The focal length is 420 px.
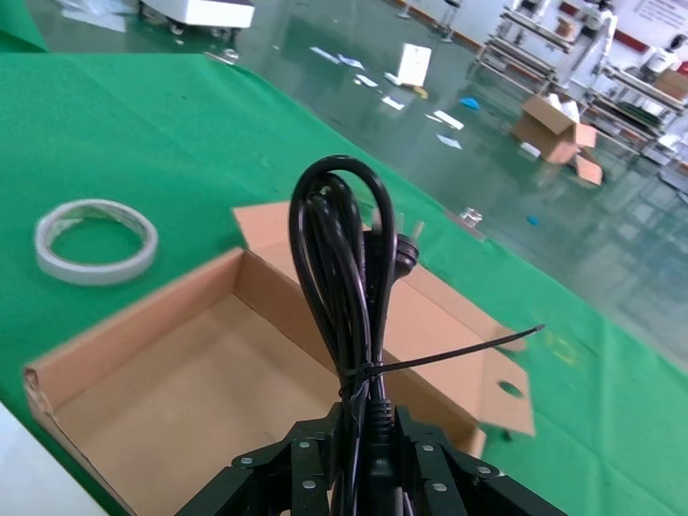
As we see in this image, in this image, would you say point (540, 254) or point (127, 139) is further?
point (540, 254)

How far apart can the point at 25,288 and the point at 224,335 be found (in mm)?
150

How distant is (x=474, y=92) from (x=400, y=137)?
89.60 inches

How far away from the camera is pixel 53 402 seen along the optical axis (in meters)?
0.254

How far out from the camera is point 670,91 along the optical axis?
5.412 metres

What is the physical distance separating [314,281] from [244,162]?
0.446 meters

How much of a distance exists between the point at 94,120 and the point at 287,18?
4379 mm

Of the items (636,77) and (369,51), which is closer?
(369,51)

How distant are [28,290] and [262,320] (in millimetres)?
178

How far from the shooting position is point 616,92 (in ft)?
18.922

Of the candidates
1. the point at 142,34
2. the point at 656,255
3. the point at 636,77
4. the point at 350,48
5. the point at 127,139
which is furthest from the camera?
the point at 636,77

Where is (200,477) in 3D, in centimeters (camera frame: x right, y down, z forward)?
(-9.2, 13.8, 26.4)

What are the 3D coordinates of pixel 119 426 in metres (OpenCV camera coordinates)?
(-0.145, 0.106, 0.267)

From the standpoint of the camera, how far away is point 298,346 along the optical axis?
0.369m

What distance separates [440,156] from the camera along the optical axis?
317.4 cm

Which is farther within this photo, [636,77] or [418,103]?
[636,77]

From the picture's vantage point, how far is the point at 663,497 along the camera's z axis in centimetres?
41.2

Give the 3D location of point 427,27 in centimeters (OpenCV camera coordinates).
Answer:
(124.0, -357.4, 640.4)

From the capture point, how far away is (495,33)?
5917 millimetres

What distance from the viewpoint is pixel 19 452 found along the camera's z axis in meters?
0.238

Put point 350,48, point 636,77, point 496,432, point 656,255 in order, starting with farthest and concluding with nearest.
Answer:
point 636,77 → point 350,48 → point 656,255 → point 496,432

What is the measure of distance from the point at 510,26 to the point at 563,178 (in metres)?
3.115

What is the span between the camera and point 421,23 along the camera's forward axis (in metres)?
6.445
